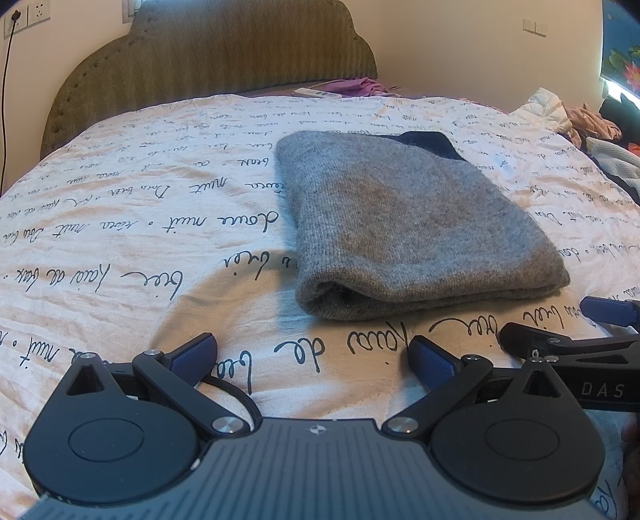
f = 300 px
Point (x=177, y=120) sits deeper in the scene than point (x=200, y=175), by 22.8 cm.
The straight-line distance between point (x=544, y=203) and point (x=498, y=115) is 46.9 cm.
The camera is separated from point (x=249, y=148) by 35.5 cm.
The image puts point (x=544, y=203) at a depth of 28.5 cm.
From where the picture was taken, point (x=491, y=199) is about 20.0 cm away.
Comparing point (x=498, y=115) with point (x=197, y=311), the object at greater depth is point (x=498, y=115).
